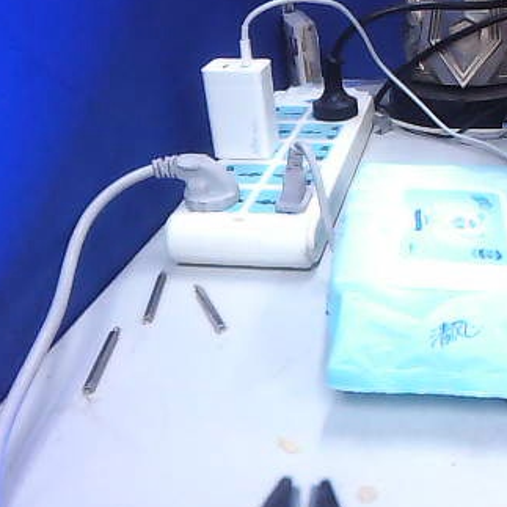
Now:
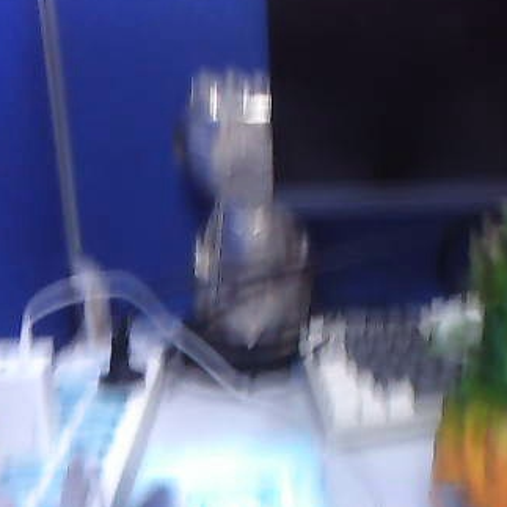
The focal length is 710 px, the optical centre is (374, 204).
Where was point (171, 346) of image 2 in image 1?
[383, 83]
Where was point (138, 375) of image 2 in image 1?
[352, 100]
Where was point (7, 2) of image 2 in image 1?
out of view
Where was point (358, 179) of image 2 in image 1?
out of view
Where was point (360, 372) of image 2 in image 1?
out of view
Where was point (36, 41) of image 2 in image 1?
out of view
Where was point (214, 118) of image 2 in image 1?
out of view
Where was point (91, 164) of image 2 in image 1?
out of view
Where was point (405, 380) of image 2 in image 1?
out of view
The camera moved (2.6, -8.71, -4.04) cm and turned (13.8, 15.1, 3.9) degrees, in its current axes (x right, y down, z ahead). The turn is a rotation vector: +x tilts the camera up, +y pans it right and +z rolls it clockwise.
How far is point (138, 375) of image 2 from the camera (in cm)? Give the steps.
In image 1: (352, 100)
Lens distortion: small
With the camera's turn undone = (352, 100) rotated by (-13.8, -15.1, -3.9) degrees = (157, 280)
Disparity in y = 280 - 375 = -95 px
Pixels from centre = 280 - 204 = 76 px
Depth = (focal length * move down - pixels from centre * move ahead) / disparity = (710 * (-8.71) - 76 * (-4.04)) / (-95) = (-6184.1 - (-307.04)) / (-95) = -5877.06 / (-95) = 61.9 cm
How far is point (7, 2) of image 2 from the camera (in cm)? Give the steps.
In image 1: out of view, so can't triangulate
Depth ≈ 64.7 cm
